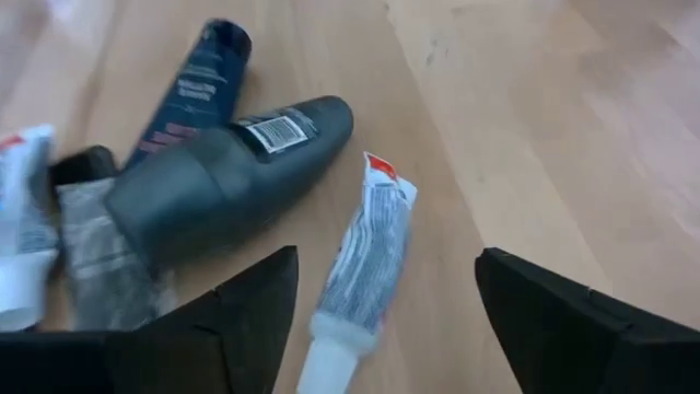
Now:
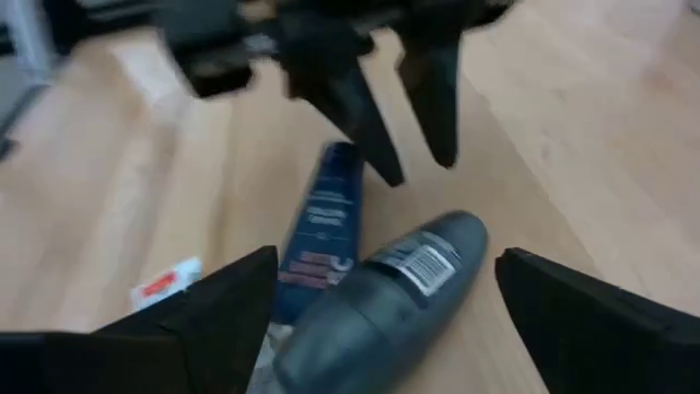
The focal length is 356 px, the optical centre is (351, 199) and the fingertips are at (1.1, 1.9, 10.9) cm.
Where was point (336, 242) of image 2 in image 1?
[203, 116]
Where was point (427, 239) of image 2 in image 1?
[287, 111]
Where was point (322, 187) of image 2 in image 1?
[196, 62]
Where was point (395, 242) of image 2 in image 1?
[258, 114]
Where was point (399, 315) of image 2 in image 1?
[236, 164]
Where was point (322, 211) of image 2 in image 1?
[193, 85]
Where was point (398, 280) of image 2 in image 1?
[242, 134]
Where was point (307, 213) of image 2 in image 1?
[178, 86]
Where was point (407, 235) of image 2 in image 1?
[273, 111]
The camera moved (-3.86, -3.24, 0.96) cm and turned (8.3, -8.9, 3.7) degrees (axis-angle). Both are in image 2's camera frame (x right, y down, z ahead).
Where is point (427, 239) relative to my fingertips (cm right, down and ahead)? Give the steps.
Match in image 1: (287, 111)
Lens distortion: small
Without the rotation = (287, 111) rotated by (-8.3, 8.9, -3.7) degrees = (340, 168)
Disparity in x = 340 - 427 = -87 px
Pixels from centre = 340 - 351 = -11 px
Depth = (focal length * move right - pixels from centre * move ahead) / disparity = (356 * (-3.86) - (-11) * 0.96) / (-87) = (-1374.16 - (-10.56)) / (-87) = -1363.6 / (-87) = 15.7 cm
Right of the camera = (x - centre x) * depth / focal length = (427 - 351) * 15.7 / 356 = 3.4 cm
Down from the camera = (y - centre y) * depth / focal length = (239 - 199) * 15.7 / 356 = 1.8 cm
From the fingertips = (right, down, depth) - fingertips = (3.4, 1.8, 15.7) - (1.1, 1.9, 10.9) = (2.3, -0.1, 4.8) cm
Between the fingers? no
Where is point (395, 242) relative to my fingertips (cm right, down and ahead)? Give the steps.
Match in image 1: (258, 114)
Lens distortion: small
Without the rotation = (258, 114) rotated by (-8.3, 8.9, -3.7) degrees = (313, 173)
Disparity in x = 313 - 395 = -82 px
Pixels from centre = 313 - 351 = -38 px
Depth = (focal length * move right - pixels from centre * move ahead) / disparity = (356 * (-3.86) - (-38) * 0.96) / (-82) = (-1374.16 - (-36.48)) / (-82) = -1337.68 / (-82) = 16.3 cm
Right of the camera = (x - centre x) * depth / focal length = (395 - 351) * 16.3 / 356 = 2.0 cm
Down from the camera = (y - centre y) * depth / focal length = (242 - 199) * 16.3 / 356 = 2.0 cm
From the fingertips = (right, down, depth) - fingertips = (2.0, 2.0, 16.3) - (1.1, 1.9, 10.9) = (0.9, 0.1, 5.4) cm
Between the fingers? no
